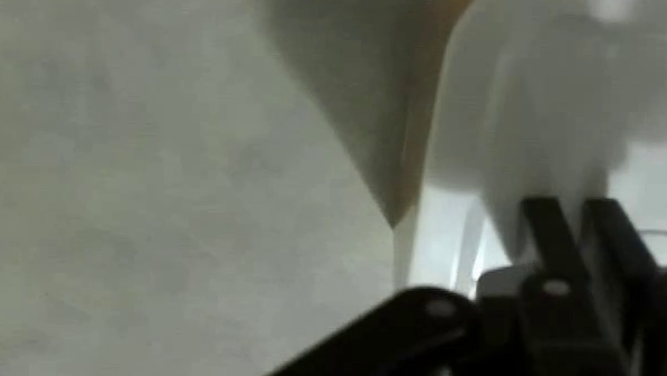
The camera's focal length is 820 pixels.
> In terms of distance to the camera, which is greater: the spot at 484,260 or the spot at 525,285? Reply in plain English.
It would be the spot at 484,260.
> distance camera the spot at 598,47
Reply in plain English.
15.5 cm or so.
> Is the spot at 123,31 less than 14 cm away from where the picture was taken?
No.
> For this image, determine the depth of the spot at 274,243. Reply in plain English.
Maybe 36.1 cm.
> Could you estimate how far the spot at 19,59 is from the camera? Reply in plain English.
Roughly 33.6 cm.
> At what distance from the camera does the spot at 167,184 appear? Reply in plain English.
The depth is 35.3 cm.
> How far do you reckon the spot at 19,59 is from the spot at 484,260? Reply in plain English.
Somewhere around 23.4 cm.
